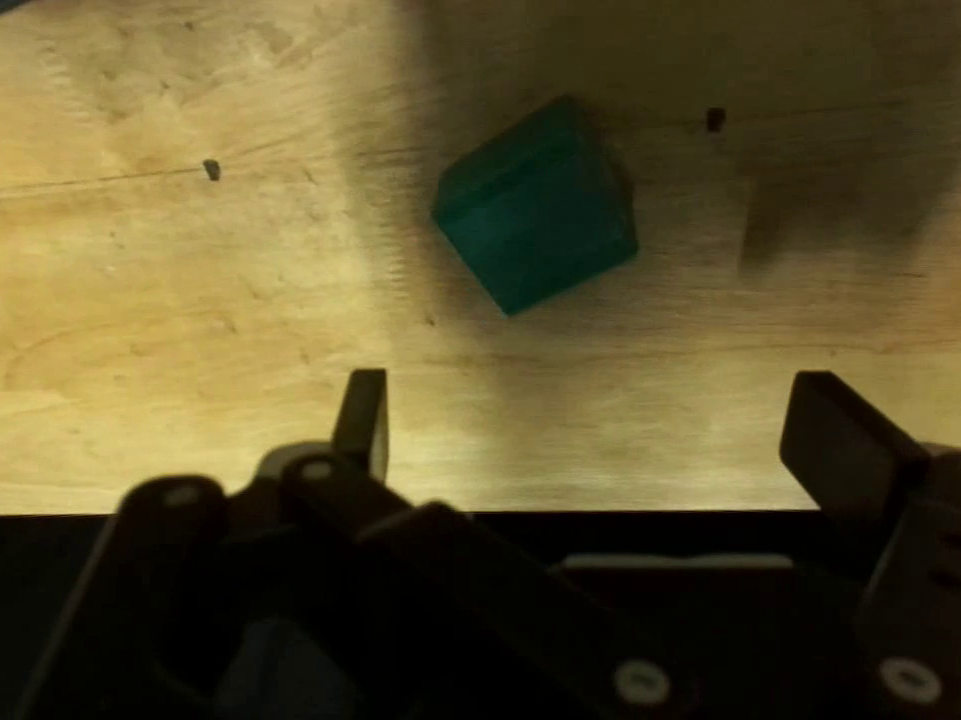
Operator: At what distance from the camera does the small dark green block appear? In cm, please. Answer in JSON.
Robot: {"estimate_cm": 17.2}
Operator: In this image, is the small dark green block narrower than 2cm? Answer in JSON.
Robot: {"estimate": false}
